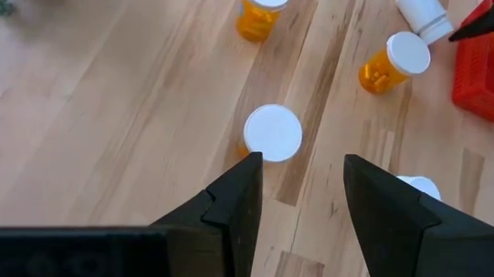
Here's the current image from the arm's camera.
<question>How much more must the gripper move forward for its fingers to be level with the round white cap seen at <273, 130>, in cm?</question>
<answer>11.2 centimetres from the fingertips.</answer>
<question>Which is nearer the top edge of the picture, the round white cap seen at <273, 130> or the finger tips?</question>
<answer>The round white cap seen at <273, 130> is nearer the top of the picture than the finger tips.</answer>
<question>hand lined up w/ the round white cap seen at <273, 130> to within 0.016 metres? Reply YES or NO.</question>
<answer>NO</answer>
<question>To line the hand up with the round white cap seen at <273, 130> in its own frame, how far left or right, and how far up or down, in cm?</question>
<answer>Move the gripper 1.6 centimetres left and 3.0 centimetres down.</answer>
